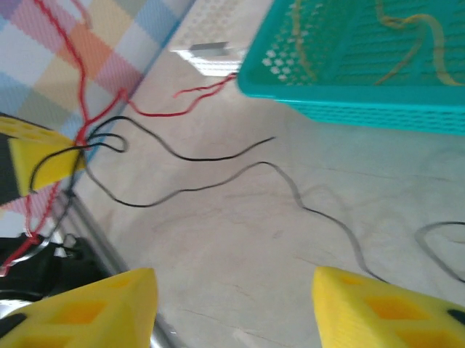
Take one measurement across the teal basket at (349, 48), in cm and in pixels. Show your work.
Physical span ≈ 18.4 cm
Opposite edges: (248, 51), (435, 69)
Span in the image = sqrt((435 - 248)^2 + (69 - 51)^2) = 188 px
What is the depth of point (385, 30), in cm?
32.8
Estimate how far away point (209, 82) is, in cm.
50.5
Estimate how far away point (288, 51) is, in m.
0.313
